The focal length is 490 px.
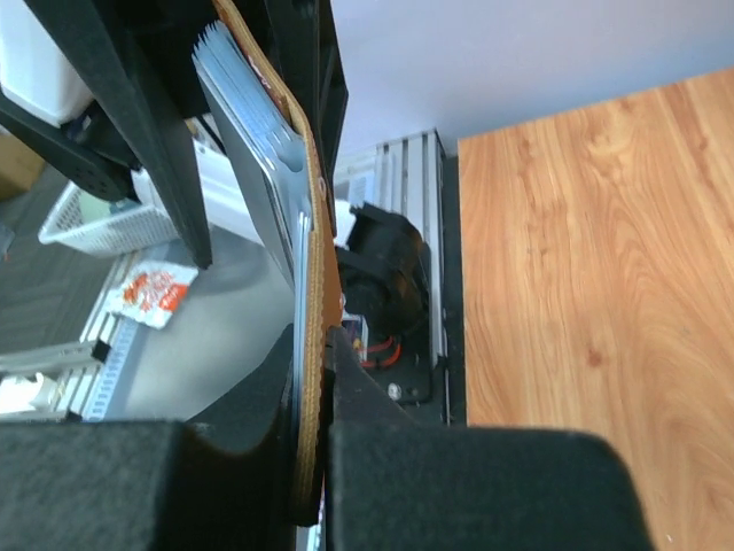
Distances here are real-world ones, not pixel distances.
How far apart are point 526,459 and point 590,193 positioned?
0.576 metres

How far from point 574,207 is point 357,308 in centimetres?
27.1

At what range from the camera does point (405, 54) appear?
2.059 feet

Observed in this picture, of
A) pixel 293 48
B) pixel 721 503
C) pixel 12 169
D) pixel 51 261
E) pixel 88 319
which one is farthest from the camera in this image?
pixel 12 169

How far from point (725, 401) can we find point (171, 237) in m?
0.747

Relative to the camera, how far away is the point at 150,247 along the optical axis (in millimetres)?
831

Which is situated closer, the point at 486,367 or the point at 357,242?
the point at 357,242

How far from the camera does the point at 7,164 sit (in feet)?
11.155

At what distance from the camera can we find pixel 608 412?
0.417 m

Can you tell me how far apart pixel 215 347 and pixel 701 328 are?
523 mm

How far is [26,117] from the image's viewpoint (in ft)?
1.227

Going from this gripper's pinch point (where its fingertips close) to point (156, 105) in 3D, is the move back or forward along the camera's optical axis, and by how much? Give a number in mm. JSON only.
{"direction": "forward", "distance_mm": 22}

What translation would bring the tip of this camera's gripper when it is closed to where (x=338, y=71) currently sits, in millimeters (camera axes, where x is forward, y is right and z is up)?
(70, 2, 109)

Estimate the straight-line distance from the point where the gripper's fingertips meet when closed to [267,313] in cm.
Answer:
49.8

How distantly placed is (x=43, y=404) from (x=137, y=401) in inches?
7.56

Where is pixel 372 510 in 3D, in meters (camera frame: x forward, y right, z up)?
(0.031, 0.000, -0.015)

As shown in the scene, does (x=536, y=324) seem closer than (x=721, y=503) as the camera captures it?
No

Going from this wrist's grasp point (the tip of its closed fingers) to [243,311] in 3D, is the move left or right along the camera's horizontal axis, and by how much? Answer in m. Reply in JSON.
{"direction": "left", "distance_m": 0.151}

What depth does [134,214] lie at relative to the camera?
29.10 inches

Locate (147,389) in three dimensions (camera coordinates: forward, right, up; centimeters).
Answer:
(63.8, -29.2, -15.2)

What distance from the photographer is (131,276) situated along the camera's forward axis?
796 mm

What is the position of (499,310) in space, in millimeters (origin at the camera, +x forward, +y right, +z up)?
(509, 134, -35)

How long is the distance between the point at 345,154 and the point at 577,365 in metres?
0.469

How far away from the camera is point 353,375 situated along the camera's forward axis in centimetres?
10.2

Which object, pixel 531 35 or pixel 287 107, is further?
pixel 531 35

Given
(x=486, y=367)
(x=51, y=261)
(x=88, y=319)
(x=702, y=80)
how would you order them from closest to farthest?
(x=486, y=367), (x=702, y=80), (x=88, y=319), (x=51, y=261)

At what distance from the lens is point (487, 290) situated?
528 millimetres
